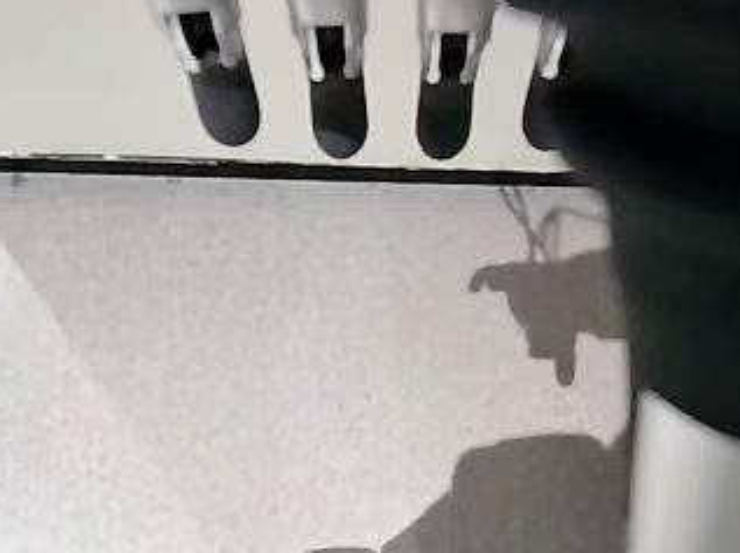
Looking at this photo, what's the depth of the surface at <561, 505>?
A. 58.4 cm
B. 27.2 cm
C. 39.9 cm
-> A. 58.4 cm
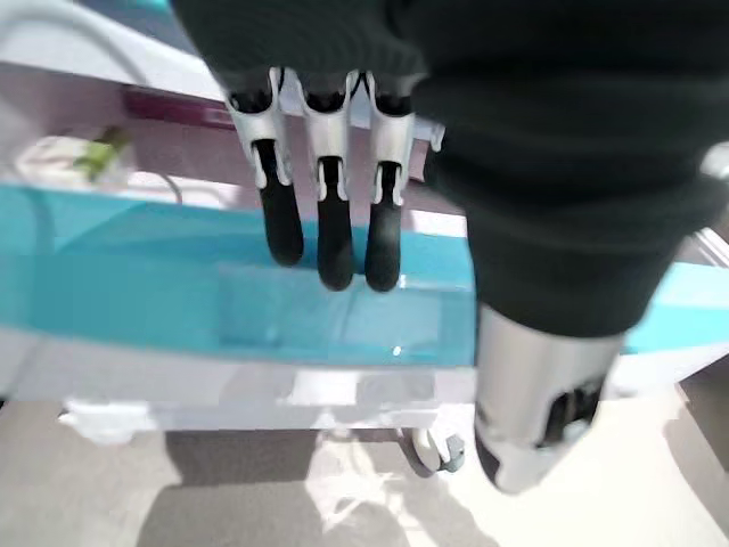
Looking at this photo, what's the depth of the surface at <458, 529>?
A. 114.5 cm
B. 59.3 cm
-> B. 59.3 cm
